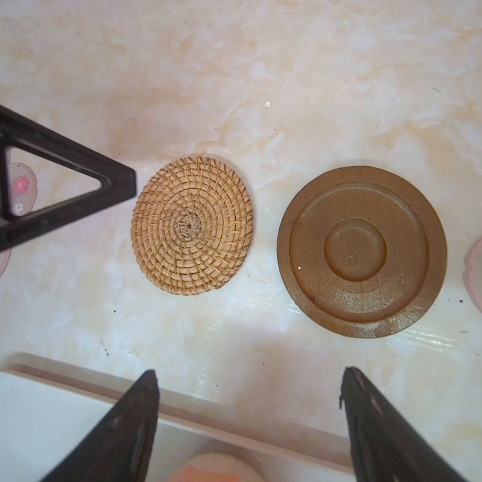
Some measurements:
the brown coaster near column 361, row 250_width: 10.8 centimetres
the brown coaster near column 361, row 250 z-depth: 18.6 centimetres
